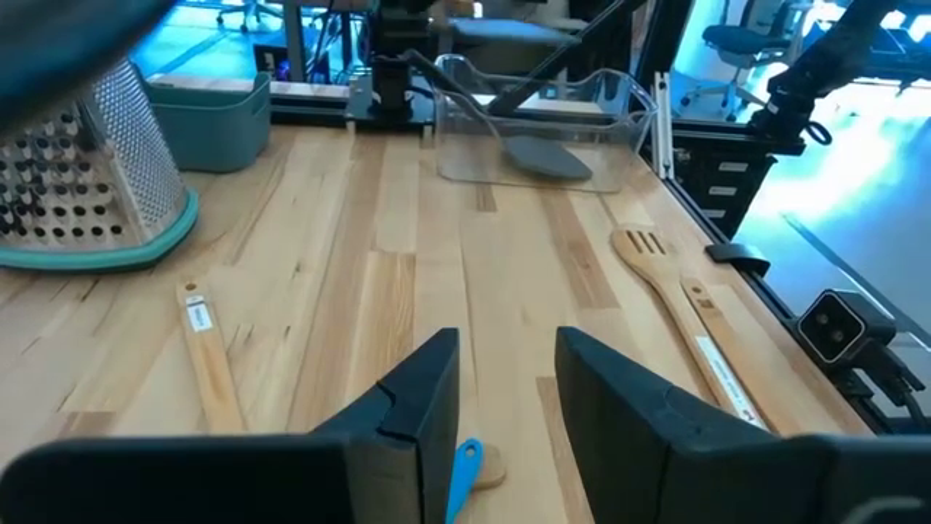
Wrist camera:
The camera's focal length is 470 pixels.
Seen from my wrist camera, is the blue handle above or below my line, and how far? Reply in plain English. That's 13.4 centimetres down, gripper frame.
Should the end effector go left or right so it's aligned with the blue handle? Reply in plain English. From what I can see, left.
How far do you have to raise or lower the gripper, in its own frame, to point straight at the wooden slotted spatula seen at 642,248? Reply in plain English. Shift 8.8 centimetres down.
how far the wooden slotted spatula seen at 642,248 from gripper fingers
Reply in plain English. Estimated at 39.8 centimetres.
